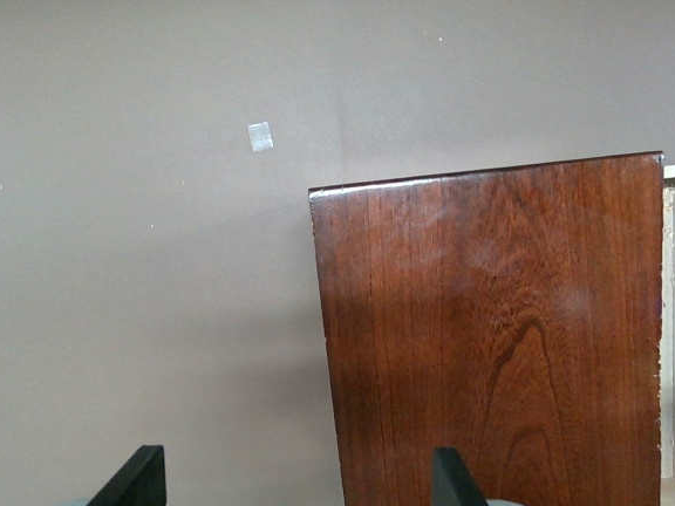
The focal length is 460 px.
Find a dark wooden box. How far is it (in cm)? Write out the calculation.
Pixel: (490, 350)
Opposite edges: (327, 357), (659, 357)
Size in the image = 659 - 327 = 332 px
Actual size ≈ 25.5 cm
Depth = focal length × actual size / size in the image = 460 × 25.5 / 332 = 35.3 cm
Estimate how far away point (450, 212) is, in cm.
32.9
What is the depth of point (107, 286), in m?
0.549
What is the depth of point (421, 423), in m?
0.356
